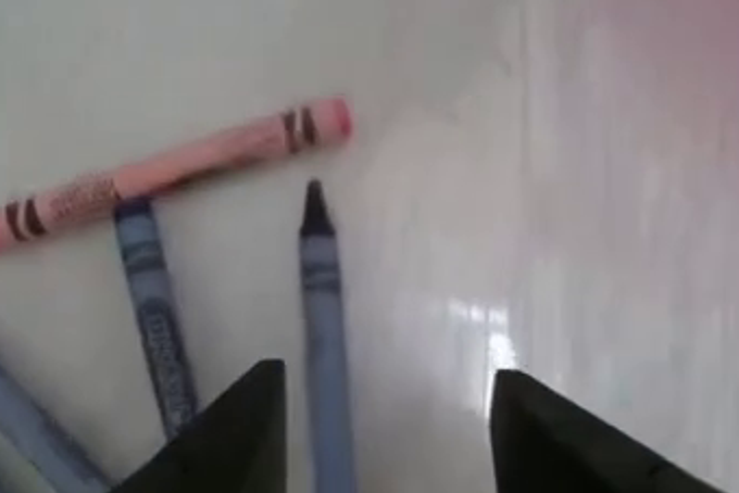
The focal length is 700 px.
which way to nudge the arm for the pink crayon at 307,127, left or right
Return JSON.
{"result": "left"}
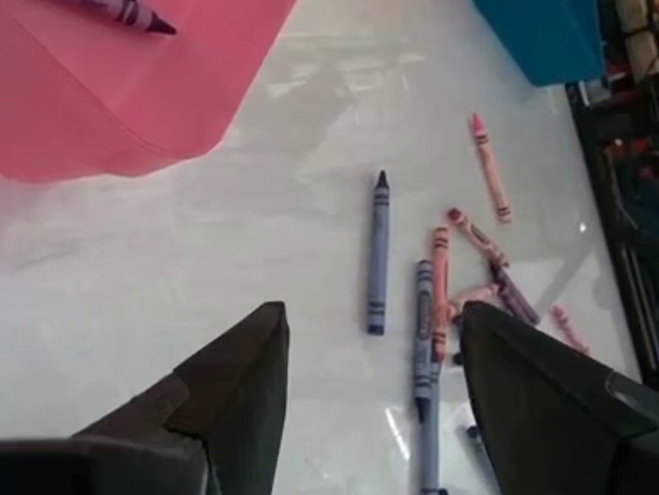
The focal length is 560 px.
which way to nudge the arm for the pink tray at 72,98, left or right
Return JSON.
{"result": "left"}
